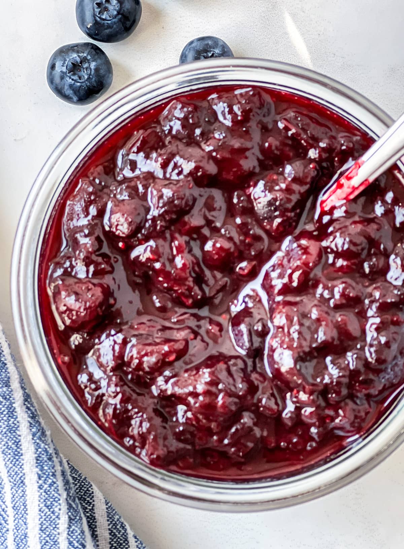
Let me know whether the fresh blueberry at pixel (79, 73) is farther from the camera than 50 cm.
no
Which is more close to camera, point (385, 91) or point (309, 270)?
point (309, 270)
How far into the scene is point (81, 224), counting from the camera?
around 19.2 cm
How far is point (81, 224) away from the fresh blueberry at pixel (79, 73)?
around 4.7 cm
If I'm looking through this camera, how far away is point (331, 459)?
around 19.9 cm
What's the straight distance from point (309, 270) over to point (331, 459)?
around 4.4 cm
